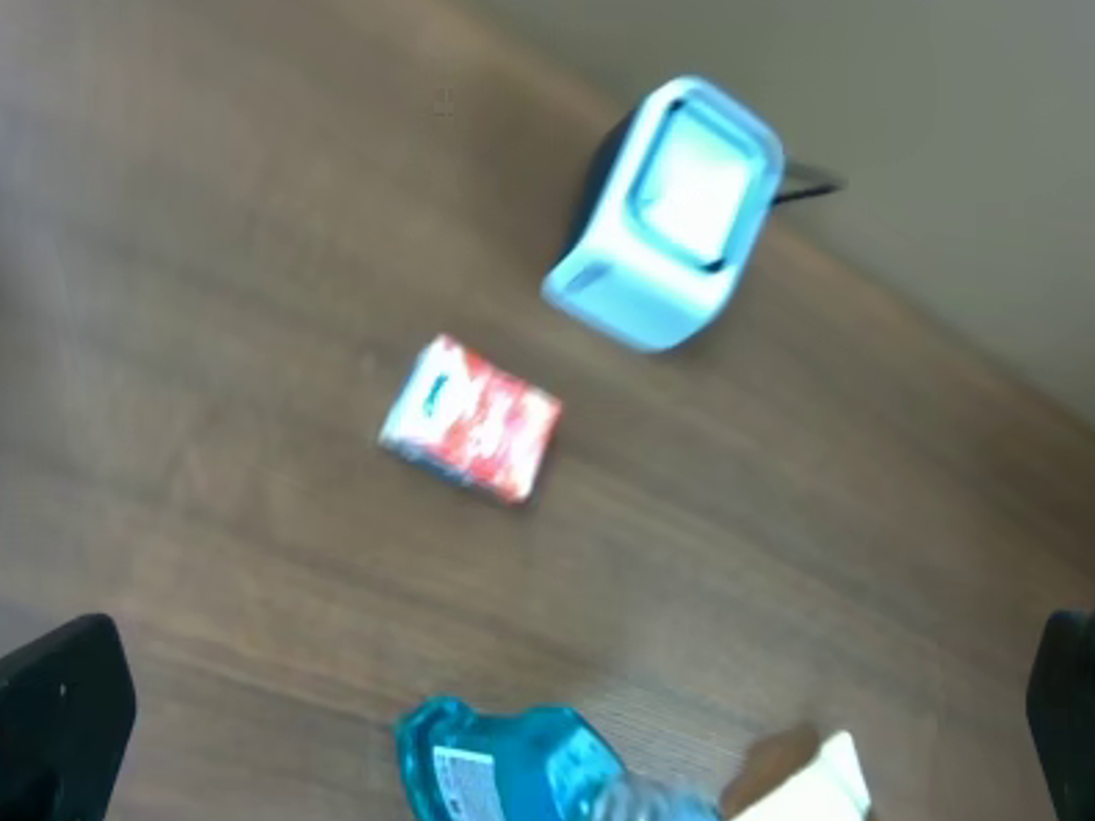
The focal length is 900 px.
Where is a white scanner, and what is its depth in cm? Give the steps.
Position in the image: (689, 161)
Edges: (615, 337), (722, 91)
Span in the image = sqrt((722 - 615)^2 + (337 - 91)^2) = 268 px
Physical span: about 14.8 cm
Distance = focal length * physical span / span in the image = 900 * 14.8 / 268 = 49.7 cm
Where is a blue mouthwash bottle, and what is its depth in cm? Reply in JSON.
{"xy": [512, 775], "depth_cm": 29.6}
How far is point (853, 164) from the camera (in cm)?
58.7
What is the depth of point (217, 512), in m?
0.380
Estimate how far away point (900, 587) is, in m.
0.584
